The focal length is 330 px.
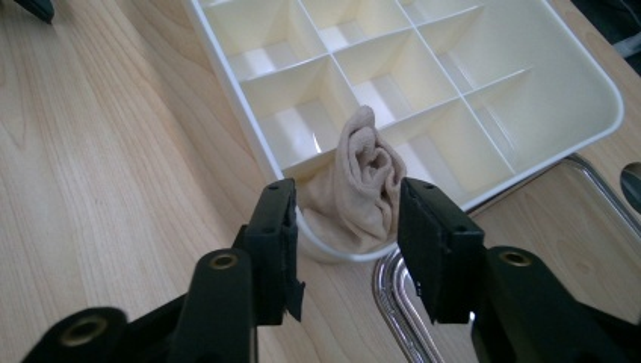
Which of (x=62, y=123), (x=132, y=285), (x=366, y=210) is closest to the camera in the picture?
(x=366, y=210)

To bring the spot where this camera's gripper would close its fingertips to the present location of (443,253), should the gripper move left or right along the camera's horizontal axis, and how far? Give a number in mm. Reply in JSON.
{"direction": "right", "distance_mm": 18}

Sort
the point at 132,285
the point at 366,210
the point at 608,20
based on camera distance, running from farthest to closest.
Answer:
the point at 608,20 → the point at 132,285 → the point at 366,210

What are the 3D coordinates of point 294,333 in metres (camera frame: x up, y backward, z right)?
(-0.089, -0.191, -0.015)

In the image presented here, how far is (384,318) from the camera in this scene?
20.1 cm

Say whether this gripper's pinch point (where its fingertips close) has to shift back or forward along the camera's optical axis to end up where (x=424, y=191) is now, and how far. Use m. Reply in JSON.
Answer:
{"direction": "back", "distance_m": 0.022}

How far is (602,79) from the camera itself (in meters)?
0.187

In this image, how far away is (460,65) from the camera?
10.50 inches

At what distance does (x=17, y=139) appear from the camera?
0.673 ft

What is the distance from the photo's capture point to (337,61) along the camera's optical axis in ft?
0.692

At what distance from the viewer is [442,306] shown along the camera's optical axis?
75 millimetres

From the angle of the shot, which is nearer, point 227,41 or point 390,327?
point 390,327

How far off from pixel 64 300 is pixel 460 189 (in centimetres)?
25.4

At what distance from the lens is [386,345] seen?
7.73 inches

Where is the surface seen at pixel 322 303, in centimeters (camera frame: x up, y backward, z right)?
(-7.4, -19.9, 0.2)

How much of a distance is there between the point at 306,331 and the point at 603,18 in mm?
1658

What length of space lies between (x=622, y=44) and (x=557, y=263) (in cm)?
143.8

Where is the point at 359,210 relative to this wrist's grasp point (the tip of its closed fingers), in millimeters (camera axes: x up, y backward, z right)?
(-8, -45, 10)

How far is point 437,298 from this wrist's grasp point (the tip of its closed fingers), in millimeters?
46

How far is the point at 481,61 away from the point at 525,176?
0.431 feet

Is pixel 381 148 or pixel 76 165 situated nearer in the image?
pixel 381 148

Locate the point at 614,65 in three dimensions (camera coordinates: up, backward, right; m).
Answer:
(0.106, -0.301, 0.271)

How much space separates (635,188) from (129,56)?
16.34 inches

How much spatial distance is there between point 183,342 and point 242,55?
0.764 feet

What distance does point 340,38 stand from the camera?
263mm

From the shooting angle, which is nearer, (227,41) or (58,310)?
(58,310)

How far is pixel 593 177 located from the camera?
25.2 centimetres
